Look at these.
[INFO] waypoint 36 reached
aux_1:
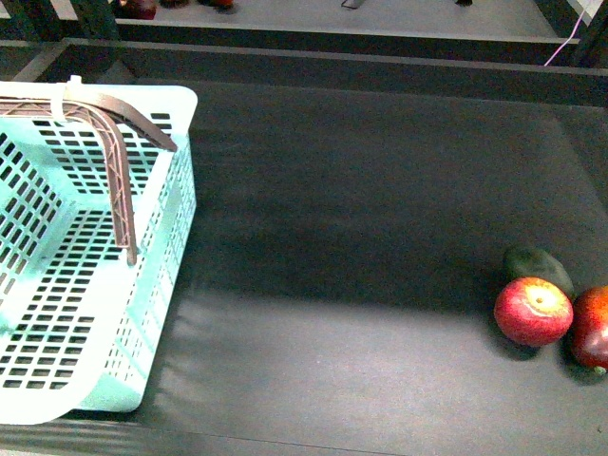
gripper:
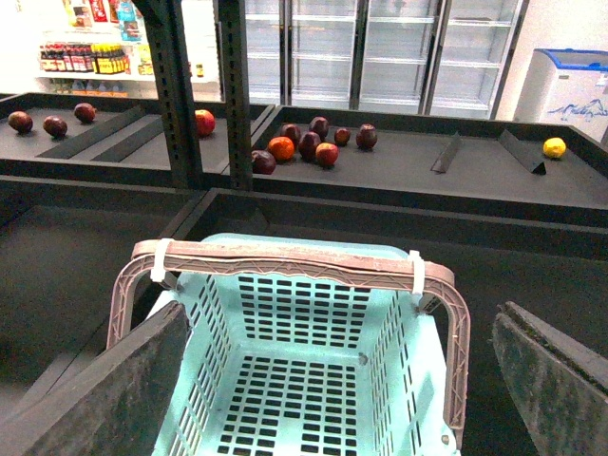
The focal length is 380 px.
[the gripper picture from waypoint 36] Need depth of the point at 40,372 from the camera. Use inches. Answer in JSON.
{"value_in": 21.7}
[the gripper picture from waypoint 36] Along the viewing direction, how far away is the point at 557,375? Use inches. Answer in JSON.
{"value_in": 3.1}
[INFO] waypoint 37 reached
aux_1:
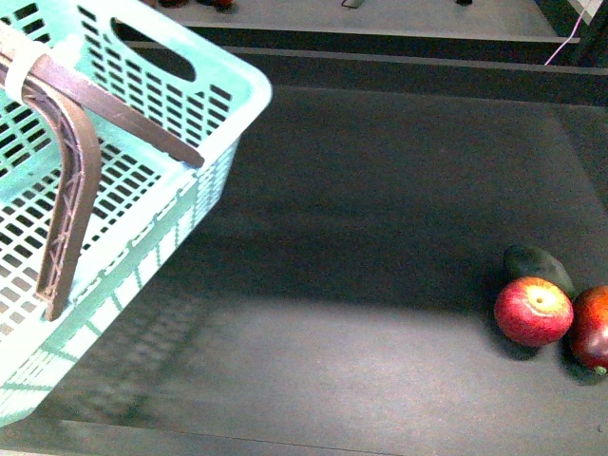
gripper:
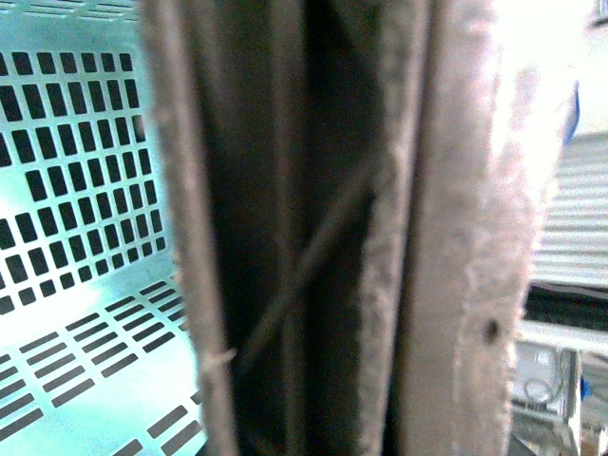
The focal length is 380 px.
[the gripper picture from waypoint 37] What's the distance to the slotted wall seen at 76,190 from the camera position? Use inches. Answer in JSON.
{"value_in": 10.6}
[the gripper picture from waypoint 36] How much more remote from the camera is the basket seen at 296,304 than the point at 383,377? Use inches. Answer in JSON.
{"value_in": 2.8}
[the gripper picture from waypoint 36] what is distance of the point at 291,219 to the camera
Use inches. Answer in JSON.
{"value_in": 35.5}
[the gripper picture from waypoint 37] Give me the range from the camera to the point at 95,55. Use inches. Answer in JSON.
{"value_in": 9.9}
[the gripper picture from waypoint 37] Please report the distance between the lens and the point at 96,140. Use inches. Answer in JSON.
{"value_in": 10.6}
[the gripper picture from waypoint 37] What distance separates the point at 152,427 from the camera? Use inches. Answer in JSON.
{"value_in": 8.4}
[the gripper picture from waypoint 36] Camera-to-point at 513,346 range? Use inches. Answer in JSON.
{"value_in": 3.6}
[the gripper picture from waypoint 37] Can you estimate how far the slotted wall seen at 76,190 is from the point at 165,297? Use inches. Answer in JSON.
{"value_in": 4.2}
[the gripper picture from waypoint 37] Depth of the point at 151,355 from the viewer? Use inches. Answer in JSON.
{"value_in": 10.3}
